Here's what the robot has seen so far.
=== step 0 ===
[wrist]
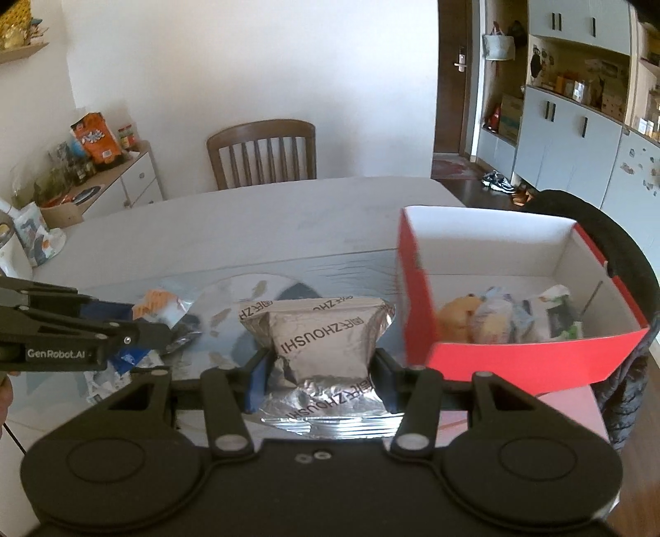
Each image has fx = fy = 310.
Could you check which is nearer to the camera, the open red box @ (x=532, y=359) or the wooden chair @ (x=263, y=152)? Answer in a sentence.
In the depth comparison of the open red box @ (x=532, y=359) and the wooden chair @ (x=263, y=152), the closer one is the open red box.
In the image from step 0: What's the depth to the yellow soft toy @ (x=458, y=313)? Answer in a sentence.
From the lens, the yellow soft toy @ (x=458, y=313) is about 12.2 inches away.
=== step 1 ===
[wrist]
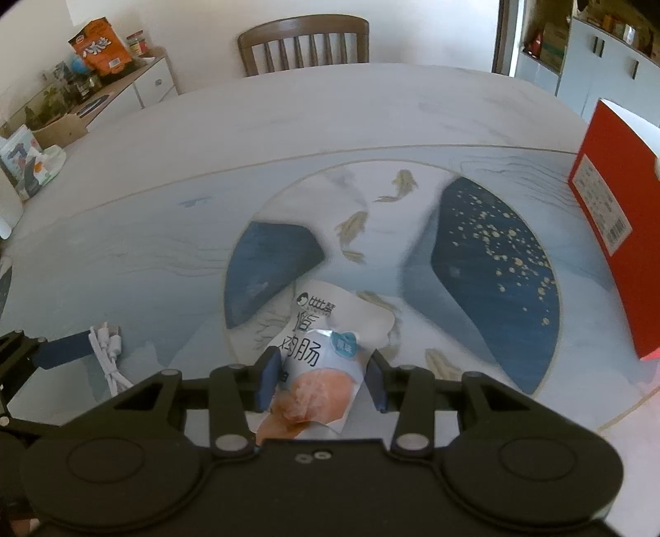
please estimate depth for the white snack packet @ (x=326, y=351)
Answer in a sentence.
The camera sees the white snack packet @ (x=326, y=351) at a depth of 5.4 inches.
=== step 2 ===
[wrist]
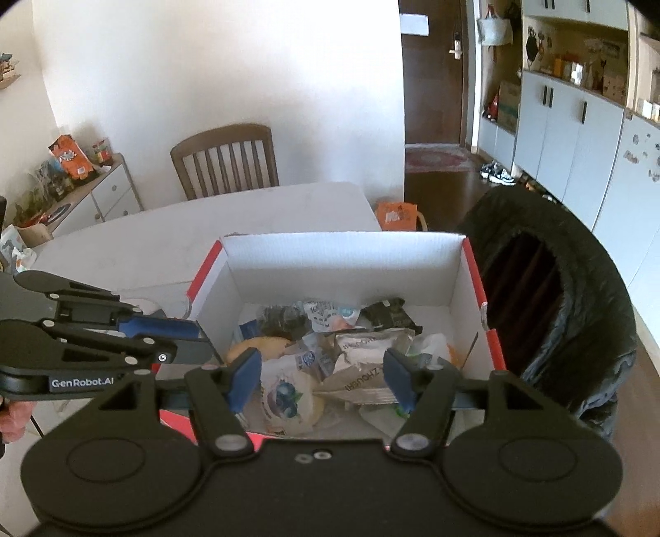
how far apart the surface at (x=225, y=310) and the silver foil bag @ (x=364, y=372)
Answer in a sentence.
The distance separating the surface at (x=225, y=310) and the silver foil bag @ (x=364, y=372) is roughly 7.4 inches.
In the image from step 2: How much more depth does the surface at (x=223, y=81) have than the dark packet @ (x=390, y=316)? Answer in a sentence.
How much farther the surface at (x=223, y=81) is than the dark packet @ (x=390, y=316) from the camera: 26.5 inches.
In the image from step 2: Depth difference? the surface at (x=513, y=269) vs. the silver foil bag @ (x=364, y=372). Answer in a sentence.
From the camera, the surface at (x=513, y=269) is more distant than the silver foil bag @ (x=364, y=372) by 10.7 inches.
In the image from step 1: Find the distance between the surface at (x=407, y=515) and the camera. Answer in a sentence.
Measured from the camera, the surface at (x=407, y=515) is 1.4 inches away.
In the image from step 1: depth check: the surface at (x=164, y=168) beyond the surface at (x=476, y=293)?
Yes
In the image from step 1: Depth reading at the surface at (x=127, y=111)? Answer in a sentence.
From where the picture was taken, the surface at (x=127, y=111) is about 25.1 inches away.
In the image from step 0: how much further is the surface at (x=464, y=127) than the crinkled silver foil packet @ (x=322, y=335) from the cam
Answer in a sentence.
From the camera, the surface at (x=464, y=127) is more distant than the crinkled silver foil packet @ (x=322, y=335) by 100.7 inches.
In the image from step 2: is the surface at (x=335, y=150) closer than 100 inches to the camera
Yes
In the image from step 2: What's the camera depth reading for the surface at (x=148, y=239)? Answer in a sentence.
The distance from the camera to the surface at (x=148, y=239) comes out to 23.0 inches.
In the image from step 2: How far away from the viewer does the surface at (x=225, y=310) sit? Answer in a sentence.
The z-distance from the camera to the surface at (x=225, y=310) is 13.8 inches.
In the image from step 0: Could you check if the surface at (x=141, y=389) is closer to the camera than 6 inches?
Yes
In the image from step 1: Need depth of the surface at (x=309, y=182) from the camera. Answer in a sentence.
The distance from the camera to the surface at (x=309, y=182) is 10.4 inches.
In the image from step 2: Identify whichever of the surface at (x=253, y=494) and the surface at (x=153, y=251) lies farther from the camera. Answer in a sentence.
Comparing how far the surface at (x=253, y=494) and the surface at (x=153, y=251) are from the camera, the farther is the surface at (x=153, y=251).
